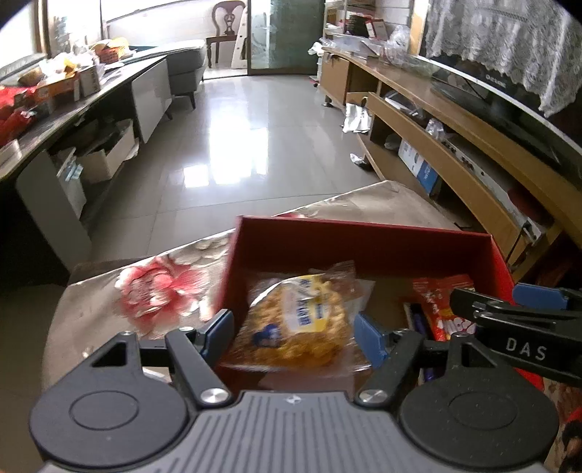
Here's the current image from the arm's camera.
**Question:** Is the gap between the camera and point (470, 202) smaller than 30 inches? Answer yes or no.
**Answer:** Yes

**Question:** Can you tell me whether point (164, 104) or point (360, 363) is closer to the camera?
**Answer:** Point (360, 363)

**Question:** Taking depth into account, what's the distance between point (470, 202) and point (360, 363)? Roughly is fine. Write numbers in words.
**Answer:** Fifteen inches

